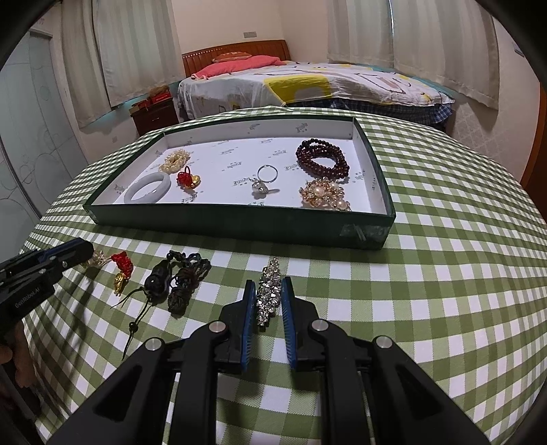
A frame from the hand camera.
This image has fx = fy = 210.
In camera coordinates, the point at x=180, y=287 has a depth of 129 millimeters.
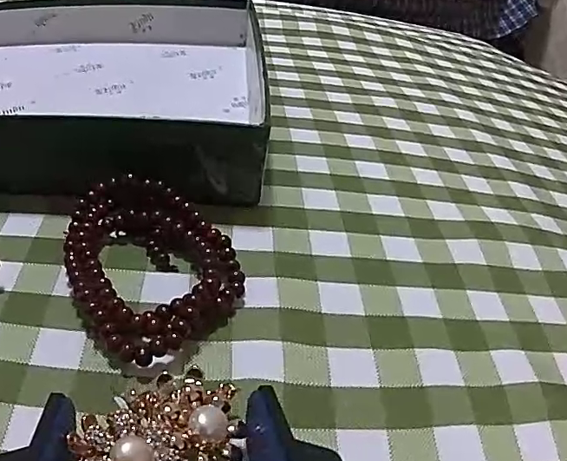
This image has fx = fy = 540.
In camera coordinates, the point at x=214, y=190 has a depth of 199 millimeters.
